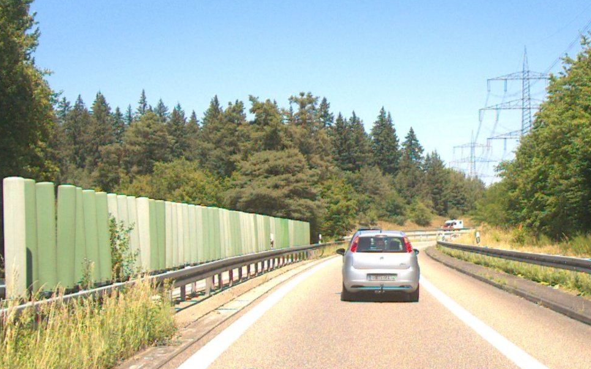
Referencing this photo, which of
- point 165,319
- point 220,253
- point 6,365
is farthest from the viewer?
point 220,253

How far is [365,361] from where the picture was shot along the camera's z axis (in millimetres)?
11364

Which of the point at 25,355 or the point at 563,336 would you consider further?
the point at 563,336

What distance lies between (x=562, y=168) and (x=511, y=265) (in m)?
24.0

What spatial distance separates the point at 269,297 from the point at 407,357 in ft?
32.7

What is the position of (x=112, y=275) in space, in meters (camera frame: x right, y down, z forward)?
(-2.56, 1.22, 14.13)

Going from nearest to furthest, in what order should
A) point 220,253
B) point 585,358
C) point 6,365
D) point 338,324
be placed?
point 6,365 < point 585,358 < point 338,324 < point 220,253

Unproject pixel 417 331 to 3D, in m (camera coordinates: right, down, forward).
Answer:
(1.83, 2.11, 14.69)

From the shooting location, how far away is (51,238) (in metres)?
11.6

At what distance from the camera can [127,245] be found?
14.8m

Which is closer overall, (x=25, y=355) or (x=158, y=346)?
(x=25, y=355)

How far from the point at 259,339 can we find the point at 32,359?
5146mm

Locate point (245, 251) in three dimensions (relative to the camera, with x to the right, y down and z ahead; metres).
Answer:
(-1.44, 1.83, 28.71)

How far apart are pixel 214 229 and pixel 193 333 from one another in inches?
374

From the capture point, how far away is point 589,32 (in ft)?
168

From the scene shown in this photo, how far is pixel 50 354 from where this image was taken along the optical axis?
875cm

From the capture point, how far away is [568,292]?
21.3 meters

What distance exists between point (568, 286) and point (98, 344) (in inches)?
575

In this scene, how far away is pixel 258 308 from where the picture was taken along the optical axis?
19179 millimetres

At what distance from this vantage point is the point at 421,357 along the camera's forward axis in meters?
11.7

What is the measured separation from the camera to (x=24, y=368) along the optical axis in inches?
321

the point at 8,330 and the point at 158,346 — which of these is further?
the point at 158,346

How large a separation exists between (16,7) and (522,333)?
1001 inches
